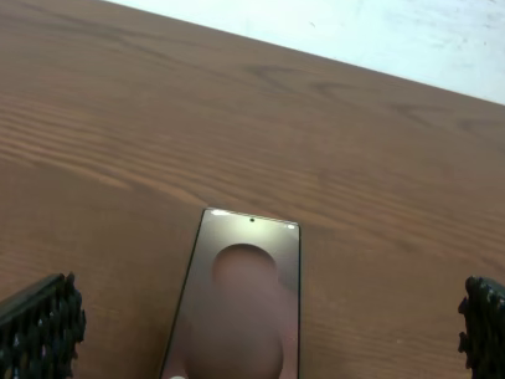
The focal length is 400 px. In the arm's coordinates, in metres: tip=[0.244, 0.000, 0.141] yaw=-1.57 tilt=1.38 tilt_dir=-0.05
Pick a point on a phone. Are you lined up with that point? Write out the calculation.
Phone: pixel (235, 334)
Spot straight below the gripper: below the image
Offset right in the image ≈ 0.010 m
Offset up in the image ≈ 0.075 m
Image right, in the arm's axes = (cos(yaw), sin(yaw)) = (cos(-1.57), sin(-1.57)) = (0.001, -1.000)
Image up, in the arm's axes = (-sin(yaw), cos(yaw)) = (1.000, 0.001)
Move = offset right × image right + offset up × image up = 0.010 × (0.001, -1.000) + 0.075 × (1.000, 0.001) = (0.075, -0.010) m
New position = tip + move = (0.244, 0.000) + (0.075, -0.010) = (0.319, -0.010) m
Distance to move = √(0.075² + (-0.010)²) = 0.076 m
Lined up (within 0.02 m)? 0.076 ≥ 0.02, so no
